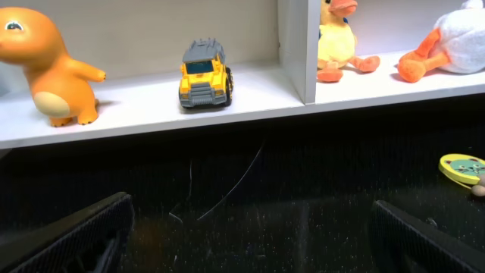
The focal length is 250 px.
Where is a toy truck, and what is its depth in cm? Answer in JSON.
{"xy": [206, 82], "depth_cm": 30.3}
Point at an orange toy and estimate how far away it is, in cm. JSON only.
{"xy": [32, 48], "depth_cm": 26.0}
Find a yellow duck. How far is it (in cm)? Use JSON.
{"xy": [337, 42], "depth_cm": 33.6}
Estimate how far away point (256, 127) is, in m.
0.439
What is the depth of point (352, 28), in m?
0.404
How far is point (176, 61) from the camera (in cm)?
45.9
